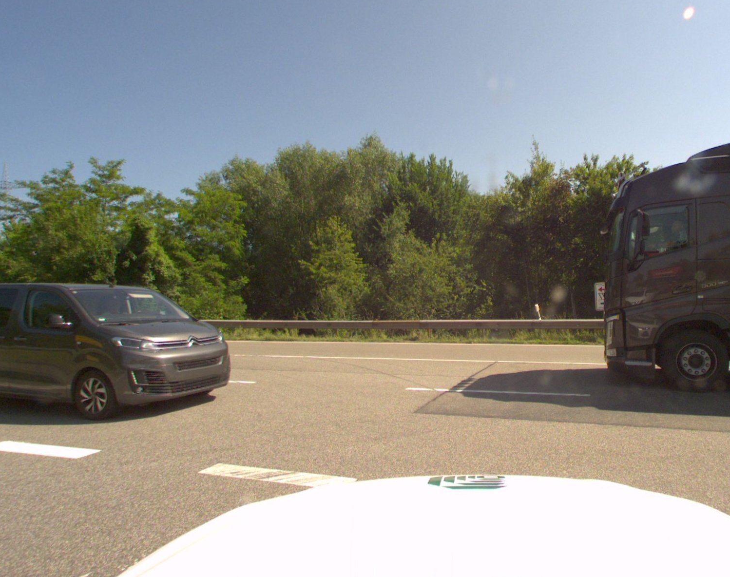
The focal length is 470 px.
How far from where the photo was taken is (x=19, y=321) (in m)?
7.69

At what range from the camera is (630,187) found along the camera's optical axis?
7074mm

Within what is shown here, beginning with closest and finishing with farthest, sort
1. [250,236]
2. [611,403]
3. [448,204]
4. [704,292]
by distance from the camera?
1. [611,403]
2. [704,292]
3. [448,204]
4. [250,236]

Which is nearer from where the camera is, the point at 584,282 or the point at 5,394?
the point at 5,394

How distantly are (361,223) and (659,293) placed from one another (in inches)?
1344

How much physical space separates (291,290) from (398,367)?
2849 centimetres

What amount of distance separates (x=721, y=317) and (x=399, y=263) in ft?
60.0

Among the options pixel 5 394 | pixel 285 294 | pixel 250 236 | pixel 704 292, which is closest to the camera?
pixel 704 292

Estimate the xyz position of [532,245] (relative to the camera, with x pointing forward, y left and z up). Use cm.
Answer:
(1956, -737, 183)

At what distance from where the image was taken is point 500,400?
6745 mm

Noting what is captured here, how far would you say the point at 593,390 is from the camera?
6872 millimetres

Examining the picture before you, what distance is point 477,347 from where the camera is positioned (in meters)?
13.9

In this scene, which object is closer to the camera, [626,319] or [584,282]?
[626,319]

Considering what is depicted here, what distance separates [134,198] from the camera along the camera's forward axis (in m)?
40.1

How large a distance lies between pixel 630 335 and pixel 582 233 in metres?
14.2

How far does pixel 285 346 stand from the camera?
16631 mm

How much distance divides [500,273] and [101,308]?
51.6 ft

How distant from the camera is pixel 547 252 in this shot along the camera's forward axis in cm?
1956

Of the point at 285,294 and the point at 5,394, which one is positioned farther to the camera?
the point at 285,294

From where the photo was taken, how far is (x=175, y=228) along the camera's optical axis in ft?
123

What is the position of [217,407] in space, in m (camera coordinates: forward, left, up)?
(7.42, 2.03, -1.71)

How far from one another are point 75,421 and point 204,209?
28.3 metres

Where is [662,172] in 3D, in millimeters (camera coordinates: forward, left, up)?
(6848, -4806, 1853)
